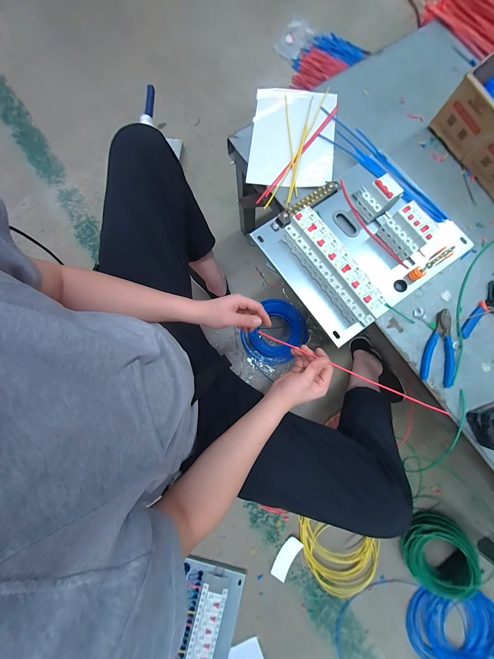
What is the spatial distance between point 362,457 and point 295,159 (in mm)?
712

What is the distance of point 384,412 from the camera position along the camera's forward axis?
625mm

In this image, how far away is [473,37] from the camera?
2.411 ft

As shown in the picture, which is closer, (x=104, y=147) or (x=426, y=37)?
(x=426, y=37)

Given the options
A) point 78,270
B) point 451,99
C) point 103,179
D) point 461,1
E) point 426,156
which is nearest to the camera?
point 78,270

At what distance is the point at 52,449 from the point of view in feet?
0.682

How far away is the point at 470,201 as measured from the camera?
0.616 metres

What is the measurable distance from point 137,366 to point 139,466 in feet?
0.422

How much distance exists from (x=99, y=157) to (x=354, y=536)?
6.114 feet

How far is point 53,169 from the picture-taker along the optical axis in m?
1.125

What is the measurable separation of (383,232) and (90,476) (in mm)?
666

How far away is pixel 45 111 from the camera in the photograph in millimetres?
1199

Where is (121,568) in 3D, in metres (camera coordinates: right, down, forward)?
(-0.105, 0.201, 0.205)

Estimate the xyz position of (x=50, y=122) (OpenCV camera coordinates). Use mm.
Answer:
(-949, -996, 1180)

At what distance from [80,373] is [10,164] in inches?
56.73

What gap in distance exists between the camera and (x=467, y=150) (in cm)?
61.1

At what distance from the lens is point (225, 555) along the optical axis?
0.892 m

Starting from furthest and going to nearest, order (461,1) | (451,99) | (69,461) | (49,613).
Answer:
1. (461,1)
2. (451,99)
3. (69,461)
4. (49,613)

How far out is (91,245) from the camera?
107.7 cm

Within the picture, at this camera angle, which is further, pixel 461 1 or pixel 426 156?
pixel 461 1

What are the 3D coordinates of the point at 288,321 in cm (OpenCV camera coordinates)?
(16.9, -3.4, 100.1)

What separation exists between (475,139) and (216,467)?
931mm

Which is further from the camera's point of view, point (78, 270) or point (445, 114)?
point (445, 114)
